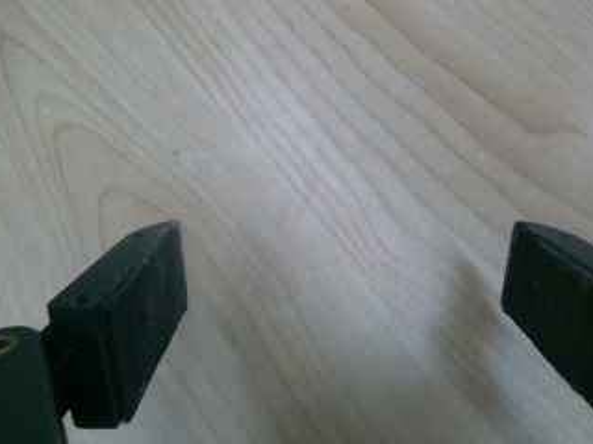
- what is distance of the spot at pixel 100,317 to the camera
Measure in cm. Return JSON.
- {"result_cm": 6.3}
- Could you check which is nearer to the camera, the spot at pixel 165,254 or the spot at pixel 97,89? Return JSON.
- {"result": "spot at pixel 165,254"}
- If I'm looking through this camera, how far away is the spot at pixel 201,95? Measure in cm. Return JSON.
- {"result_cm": 13.6}
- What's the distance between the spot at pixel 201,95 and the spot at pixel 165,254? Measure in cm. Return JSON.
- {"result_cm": 7.0}
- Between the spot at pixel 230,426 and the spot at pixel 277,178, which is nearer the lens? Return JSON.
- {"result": "spot at pixel 230,426"}
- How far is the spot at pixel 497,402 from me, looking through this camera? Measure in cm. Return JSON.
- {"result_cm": 10.1}
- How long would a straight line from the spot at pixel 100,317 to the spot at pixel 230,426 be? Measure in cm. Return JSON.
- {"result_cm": 5.6}
